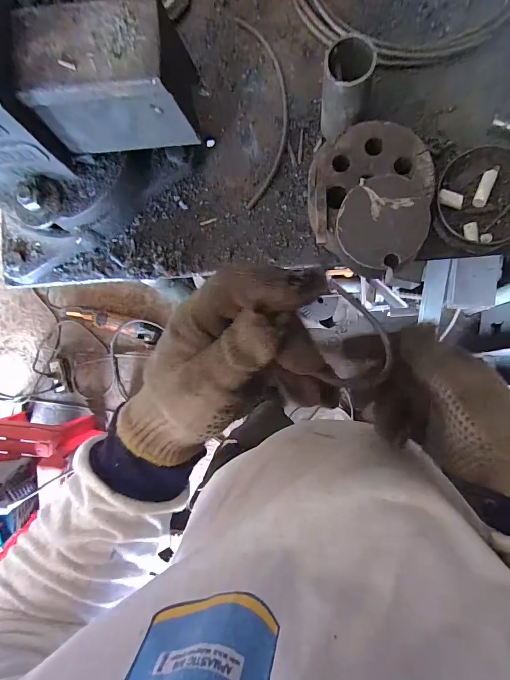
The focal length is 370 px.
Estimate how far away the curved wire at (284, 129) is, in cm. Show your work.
Edges: (237, 16), (251, 210)
True size ≈ 19.8 cm
Apparent size = sqrt((251 - 237)^2 + (210 - 16)^2) = 195 px
Depth = focal length * true size / apparent size = 370 * 19.8 / 195 = 37.6 cm
